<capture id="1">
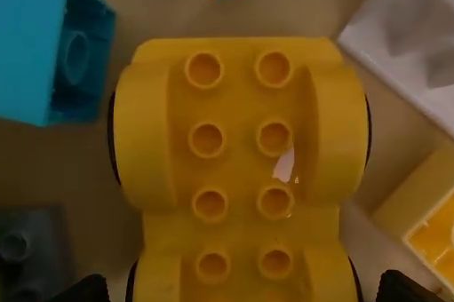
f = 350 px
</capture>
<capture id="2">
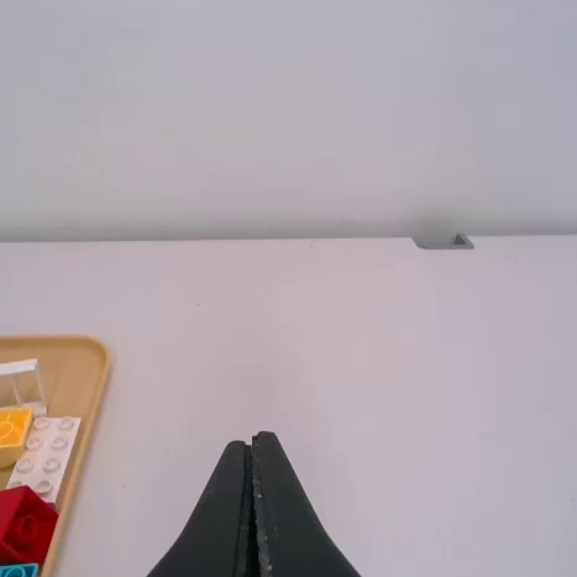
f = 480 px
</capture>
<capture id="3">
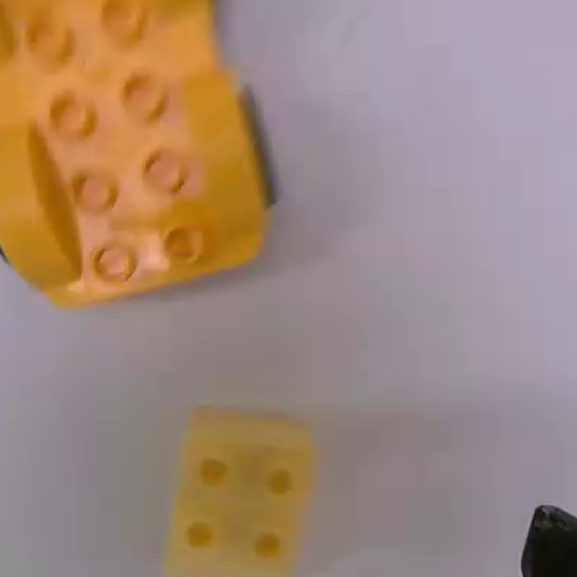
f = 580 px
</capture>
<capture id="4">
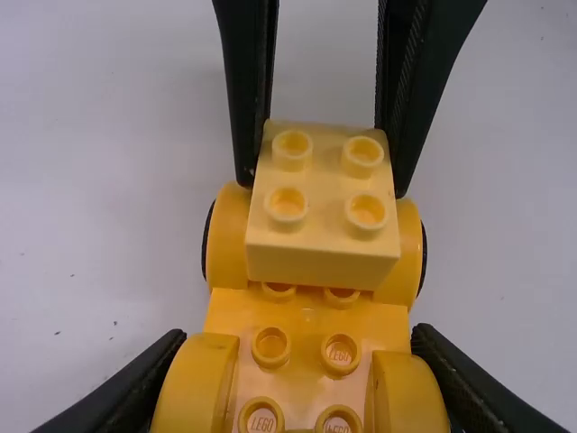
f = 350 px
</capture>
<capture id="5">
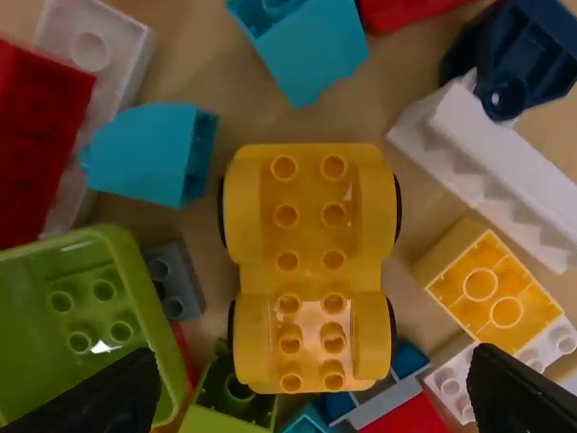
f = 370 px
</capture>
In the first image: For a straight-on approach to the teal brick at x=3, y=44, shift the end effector 0.049 meters left and 0.064 meters up.
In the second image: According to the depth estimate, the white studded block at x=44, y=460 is 0.296 meters from the camera.
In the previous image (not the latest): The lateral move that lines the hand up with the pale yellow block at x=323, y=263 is 0.005 meters right.
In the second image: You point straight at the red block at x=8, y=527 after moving 0.121 meters left and 0.140 meters down.
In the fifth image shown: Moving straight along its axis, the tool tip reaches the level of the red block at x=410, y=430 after 0.030 meters.
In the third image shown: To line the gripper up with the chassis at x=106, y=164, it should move 0.030 meters left and 0.051 meters up.
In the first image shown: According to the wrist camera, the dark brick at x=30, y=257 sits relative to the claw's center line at 0.005 meters up.
